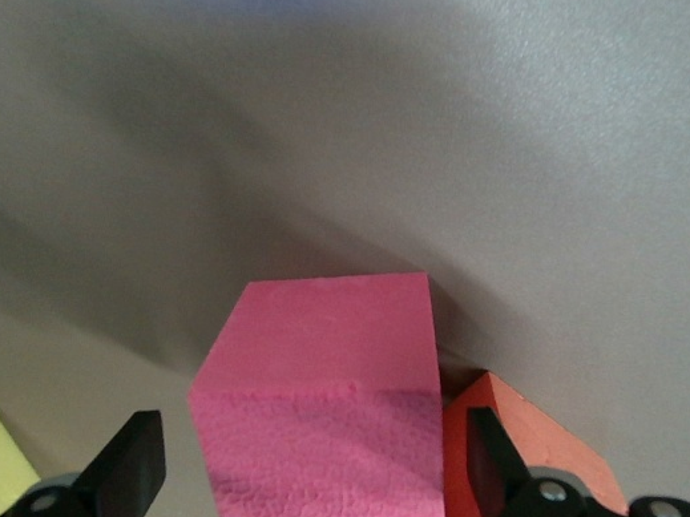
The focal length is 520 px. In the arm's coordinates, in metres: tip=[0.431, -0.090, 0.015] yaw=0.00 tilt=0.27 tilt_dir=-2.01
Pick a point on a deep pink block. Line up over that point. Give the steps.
Deep pink block: at (322, 428)
Going straight down, the gripper lands at: (316, 416)
Offset right in the picture: about 0.008 m
Offset up in the picture: about 0.027 m (measured parallel to the ground, though from here the point appears below the landing spot)
Picture right, in the arm's axes = (cos(yaw), sin(yaw)) = (cos(0.00), sin(0.00)) = (1.000, 0.000)
Picture up, in the arm's axes = (-sin(yaw), cos(yaw)) = (0.000, 1.000)
Move = offset right * picture right + offset up * picture up = 0.008 * (1.000, 0.000) + 0.027 * (0.000, 1.000) = (0.008, 0.027) m
Goal = tip + move = (0.431, -0.090) + (0.008, 0.027) = (0.439, -0.063) m
Distance to move = sqrt(0.008^2 + 0.027^2) = 0.028 m
Lined up to begin with (within 0.02 m)? 0.028 >= 0.02, so no
